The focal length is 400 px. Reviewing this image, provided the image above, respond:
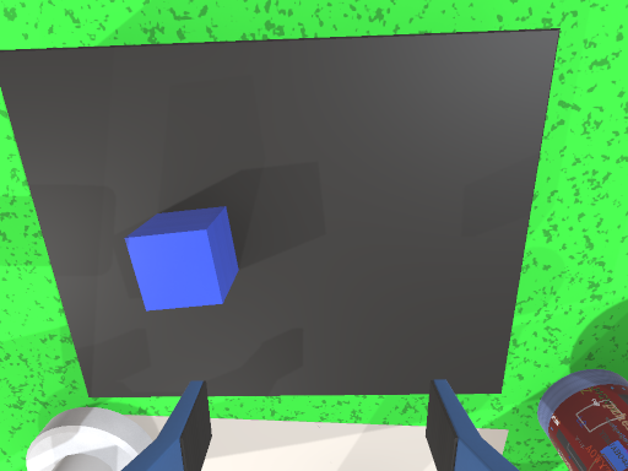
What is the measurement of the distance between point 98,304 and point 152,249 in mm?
69

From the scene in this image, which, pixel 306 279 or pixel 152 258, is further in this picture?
pixel 306 279

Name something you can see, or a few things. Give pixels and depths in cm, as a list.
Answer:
- box (313,193): 17.1 cm
- block (184,258): 14.9 cm

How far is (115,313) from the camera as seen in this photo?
19.4 cm

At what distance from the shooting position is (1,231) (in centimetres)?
24.6

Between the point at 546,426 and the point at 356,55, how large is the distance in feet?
0.902

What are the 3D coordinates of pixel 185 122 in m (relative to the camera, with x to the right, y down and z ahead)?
(-0.052, -0.046, 0.162)

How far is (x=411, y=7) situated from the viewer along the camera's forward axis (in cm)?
20.0

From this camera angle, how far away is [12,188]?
0.777 feet

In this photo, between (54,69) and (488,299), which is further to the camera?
(488,299)

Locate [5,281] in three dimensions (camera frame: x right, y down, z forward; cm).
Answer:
(-20.1, 3.0, 25.9)

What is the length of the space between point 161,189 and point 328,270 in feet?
0.269

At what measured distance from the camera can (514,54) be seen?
0.495 ft

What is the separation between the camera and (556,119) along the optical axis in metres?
0.216

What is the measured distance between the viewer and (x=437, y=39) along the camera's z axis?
150 millimetres

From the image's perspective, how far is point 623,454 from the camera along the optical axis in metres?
0.217

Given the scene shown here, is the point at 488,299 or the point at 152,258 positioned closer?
the point at 152,258

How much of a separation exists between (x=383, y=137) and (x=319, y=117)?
0.090ft
